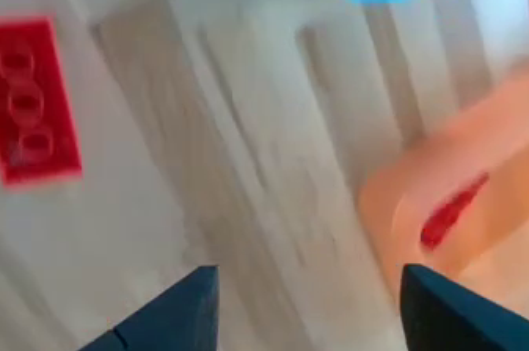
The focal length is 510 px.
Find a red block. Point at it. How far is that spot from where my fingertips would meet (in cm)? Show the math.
Where the fingertips would meet: at (317, 285), depth ≈ 10.9 cm
Red block: at (11, 50), depth ≈ 19.3 cm
Ahead = object depth - fingertip depth = 19.3 - 10.9 = 8.4 cm
Right of the fingertips ≈ -10.8 cm
Down from the fingertips ≈ -7.5 cm
Total distance = √(ahead² + right² + down²) = √(8.4² + (-10.8)² + (-7.5)²) = 15.6 cm
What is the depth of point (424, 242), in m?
0.308
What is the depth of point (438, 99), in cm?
31.1
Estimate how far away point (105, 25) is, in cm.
22.3
